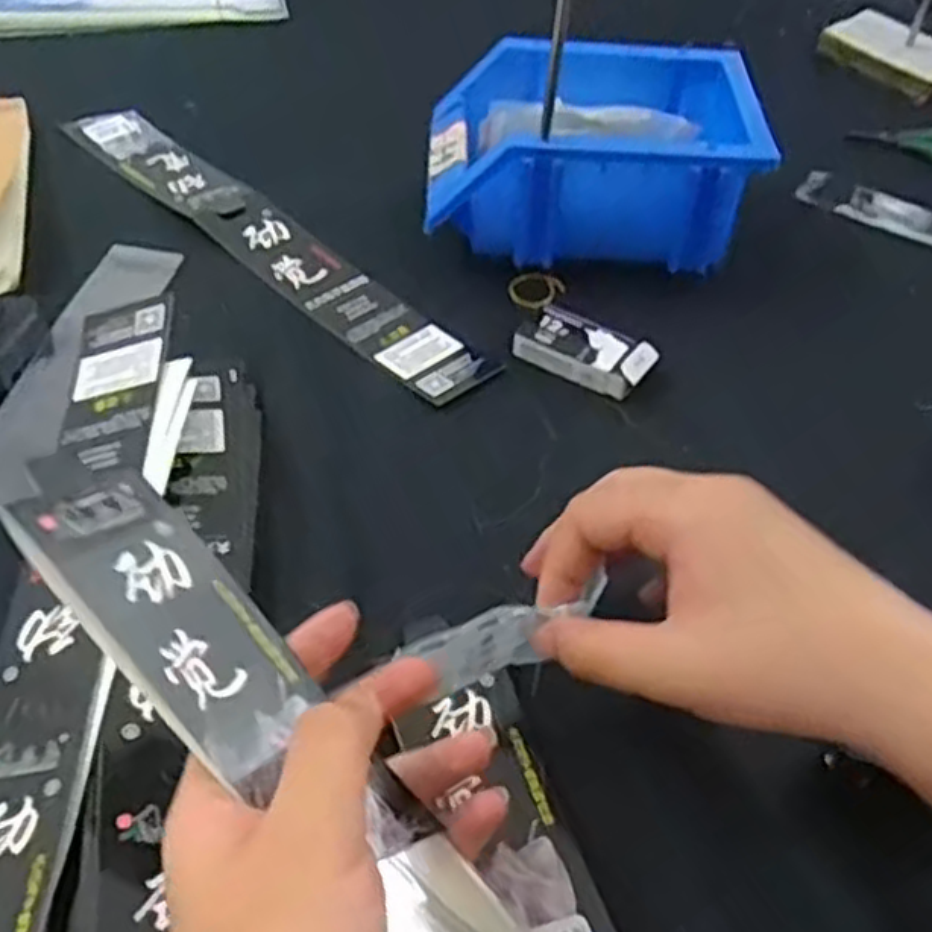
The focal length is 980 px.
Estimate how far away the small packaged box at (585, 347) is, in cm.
50.1
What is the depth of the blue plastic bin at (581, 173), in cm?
56.8
